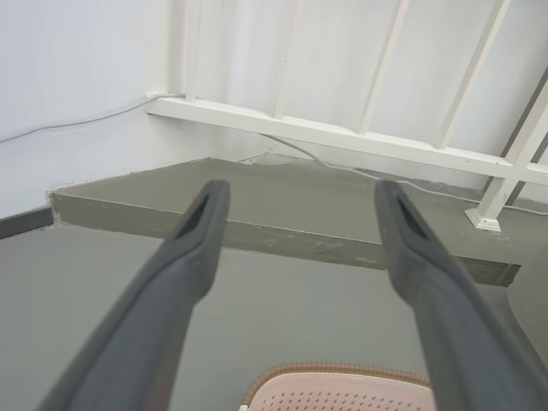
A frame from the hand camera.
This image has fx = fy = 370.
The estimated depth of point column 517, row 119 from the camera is 38.0 in.
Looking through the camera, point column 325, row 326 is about 27.2 in away.
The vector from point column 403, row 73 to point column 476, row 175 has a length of 15.4 in.
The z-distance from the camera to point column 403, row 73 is 36.2 in.
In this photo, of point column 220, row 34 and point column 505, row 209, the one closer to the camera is point column 220, row 34.
